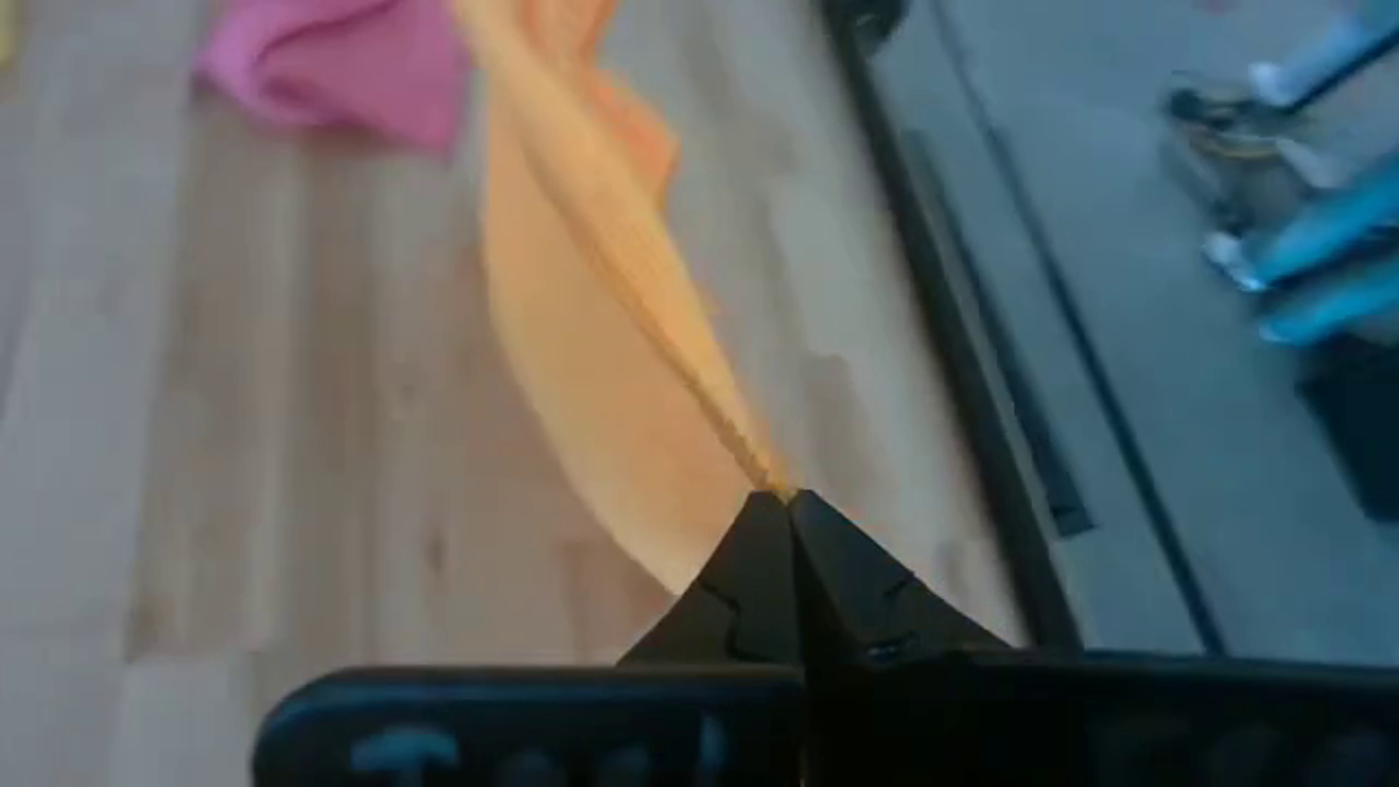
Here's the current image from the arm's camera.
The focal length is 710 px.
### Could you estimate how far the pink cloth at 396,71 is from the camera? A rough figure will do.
About 15 inches.

